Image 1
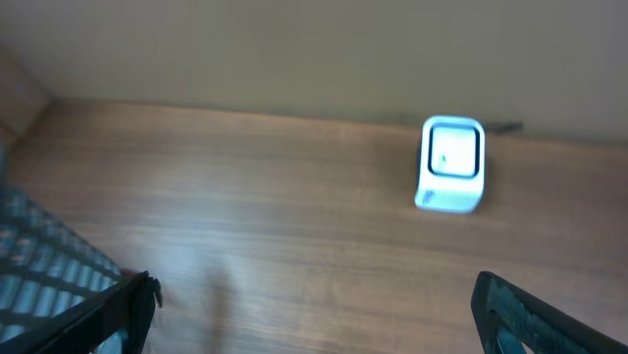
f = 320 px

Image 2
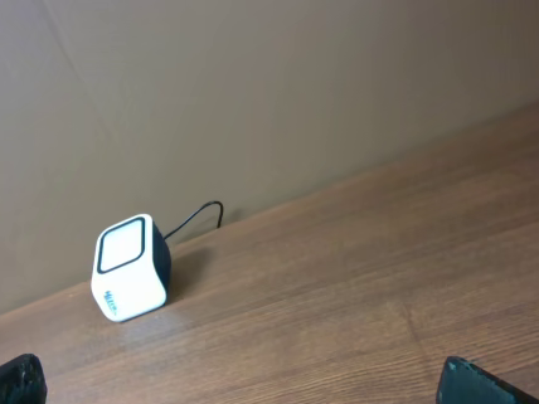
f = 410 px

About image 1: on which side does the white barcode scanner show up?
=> right
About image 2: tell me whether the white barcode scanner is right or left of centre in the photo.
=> left
